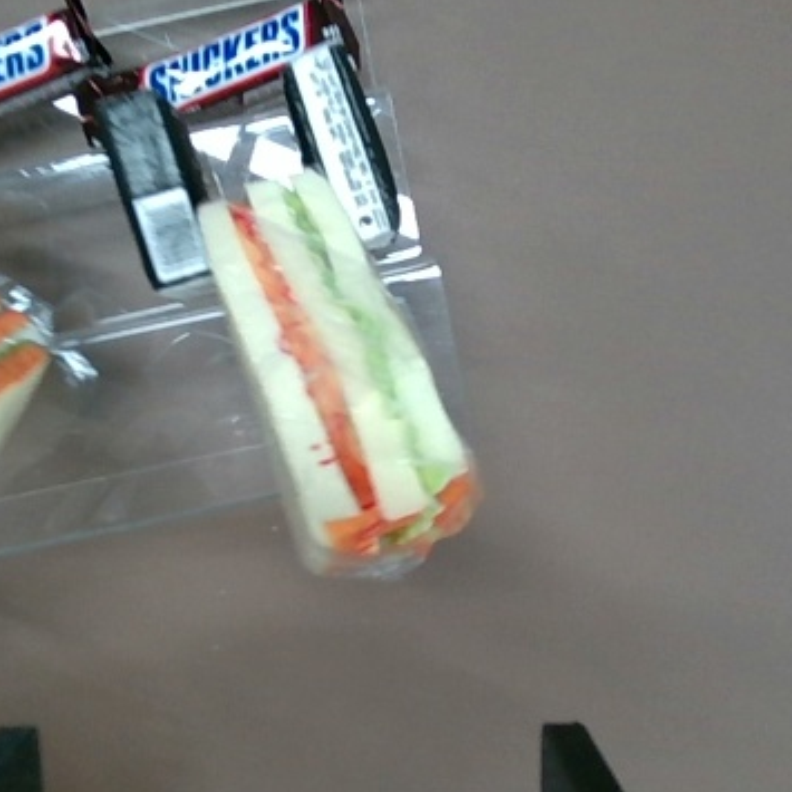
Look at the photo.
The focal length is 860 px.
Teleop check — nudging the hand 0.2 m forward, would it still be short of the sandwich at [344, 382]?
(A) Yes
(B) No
(B) No
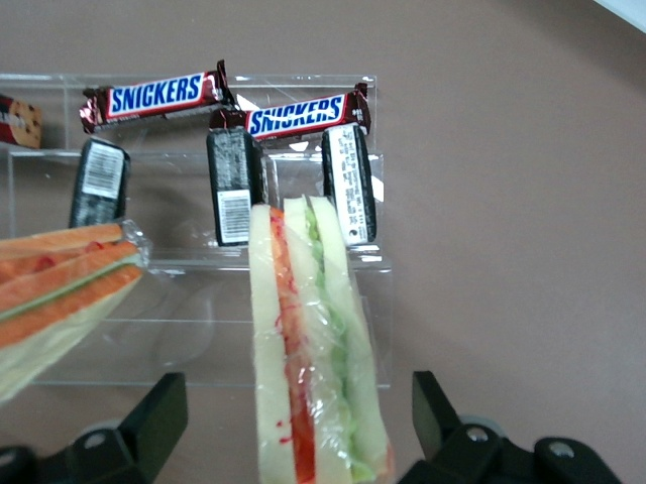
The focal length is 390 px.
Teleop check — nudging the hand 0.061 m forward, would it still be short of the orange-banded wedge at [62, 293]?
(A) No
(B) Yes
(A) No
